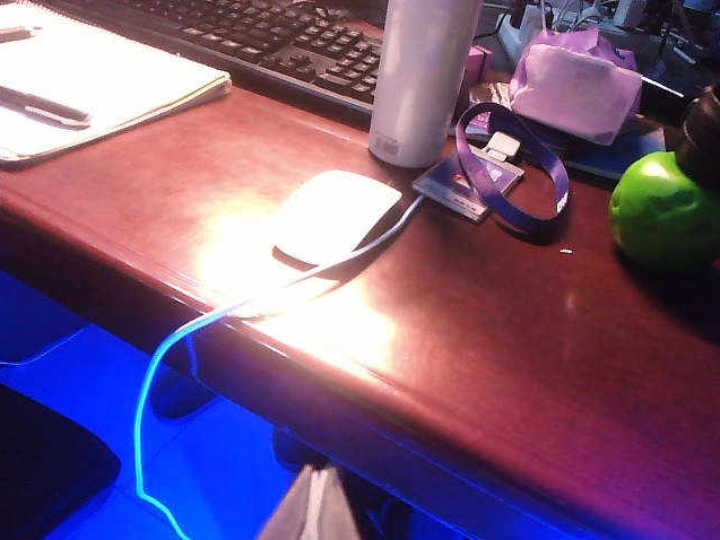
**Of the two, pixel (525, 443) and the white mouse at (338, 217), which one is farther back?
a) the white mouse at (338, 217)
b) pixel (525, 443)**
a

**Is pixel (68, 286) or the purple strap at (512, 168) the nearer one?
a) the purple strap at (512, 168)
b) pixel (68, 286)**
b

**whether pixel (557, 29) is farther from the viewer than pixel (417, 150)
a) Yes
b) No**
a

**I'm checking: pixel (360, 135) further than 20 cm from the camera?
a) No
b) Yes**
b

**In this picture, how far from the camera is pixel (37, 459)?
a) 222 cm
b) 48 cm
c) 103 cm**
b

**Let me check the distance from the white mouse at (338, 217) to the purple strap at (512, 168).
a) 86 cm
b) 19 cm
c) 9 cm
d) 41 cm**
b

**Using depth, how far is pixel (557, 29) from pixel (360, 135)?
a) 36 cm
b) 51 cm
c) 73 cm
d) 25 cm**
b

